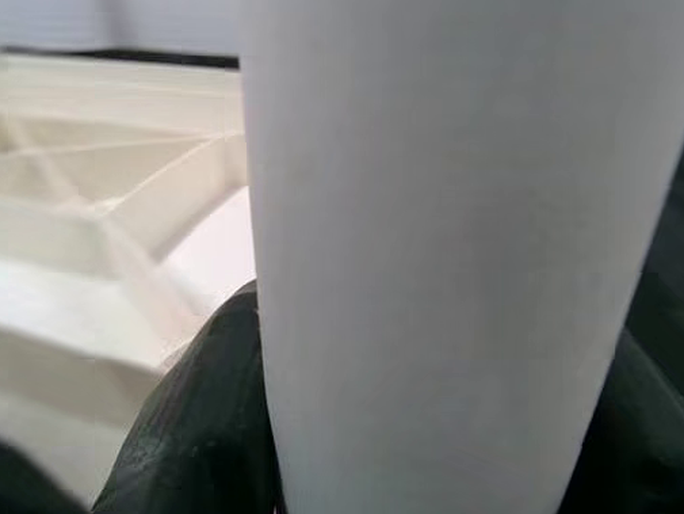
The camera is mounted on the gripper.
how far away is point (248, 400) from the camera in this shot 5.9 cm from the camera.
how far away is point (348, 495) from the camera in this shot 5.6 cm from the camera.
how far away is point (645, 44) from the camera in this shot 4.3 cm from the camera.
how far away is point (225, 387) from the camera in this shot 5.9 cm from the camera.
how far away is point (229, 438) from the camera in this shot 5.6 cm from the camera.
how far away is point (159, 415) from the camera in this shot 5.9 cm from the camera.
